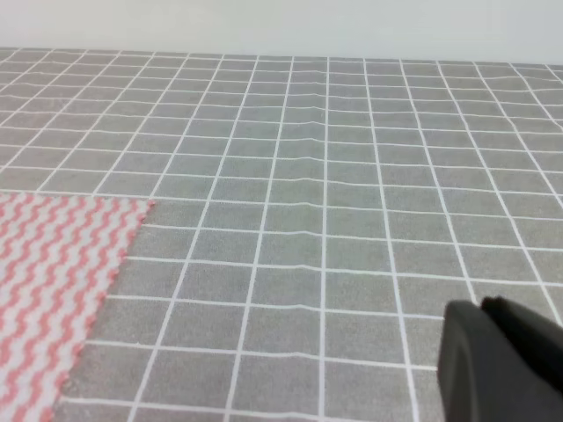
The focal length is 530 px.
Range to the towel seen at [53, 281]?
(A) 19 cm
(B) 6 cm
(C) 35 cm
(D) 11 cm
C
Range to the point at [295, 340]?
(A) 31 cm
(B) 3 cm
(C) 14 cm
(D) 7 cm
A
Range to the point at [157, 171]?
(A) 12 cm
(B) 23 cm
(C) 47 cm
C
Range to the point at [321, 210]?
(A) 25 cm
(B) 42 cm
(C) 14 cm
B
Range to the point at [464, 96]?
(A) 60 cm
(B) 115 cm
A
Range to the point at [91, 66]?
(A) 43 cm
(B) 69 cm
B
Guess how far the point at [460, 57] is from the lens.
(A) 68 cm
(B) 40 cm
A
